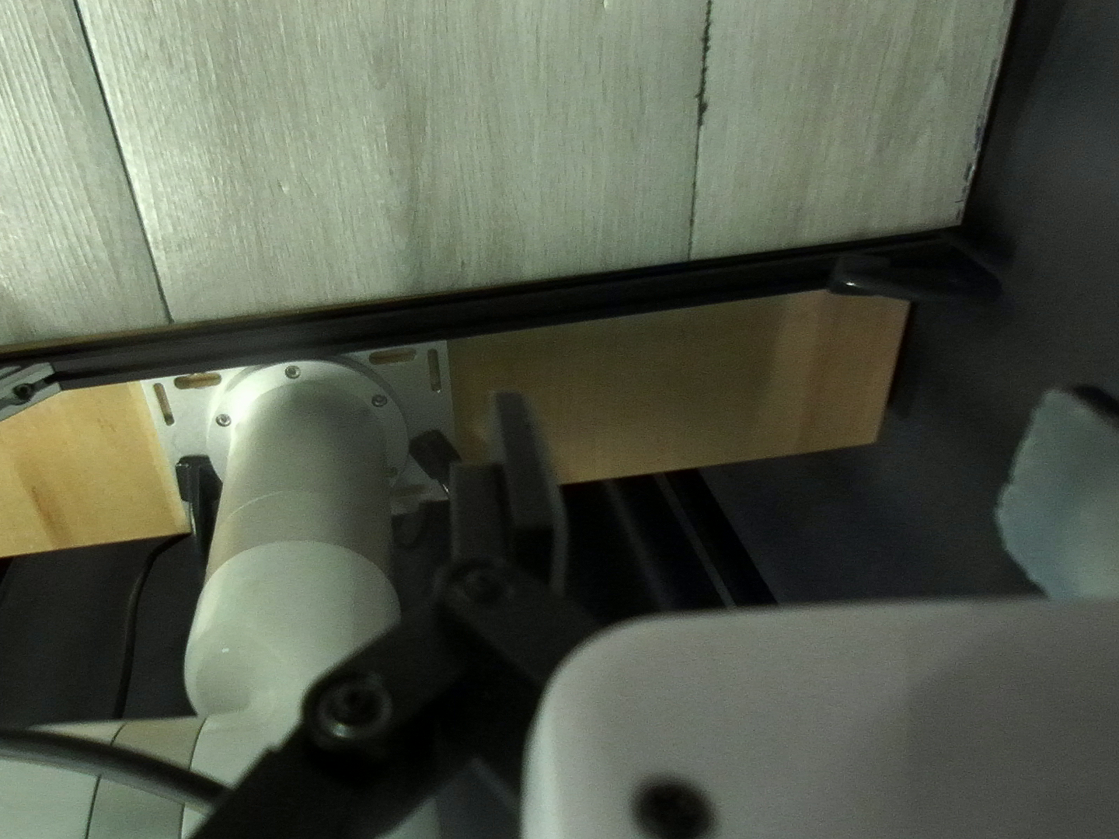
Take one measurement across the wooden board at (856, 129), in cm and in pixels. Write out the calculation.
Real size ≈ 16.0 cm
Edge pixels: (699, 129), (981, 129)
Size in pixels = 981 - 699 = 282 px
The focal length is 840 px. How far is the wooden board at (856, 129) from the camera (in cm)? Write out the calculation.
Depth = focal length × real size / size in pixels = 840 × 16.0 / 282 = 47.7 cm
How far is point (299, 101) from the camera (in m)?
0.43
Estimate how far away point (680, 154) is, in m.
0.46
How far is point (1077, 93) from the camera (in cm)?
41.9
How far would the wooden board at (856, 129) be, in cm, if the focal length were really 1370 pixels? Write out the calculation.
Depth = focal length × real size / size in pixels = 1370 × 16.0 / 282 = 77.7 cm
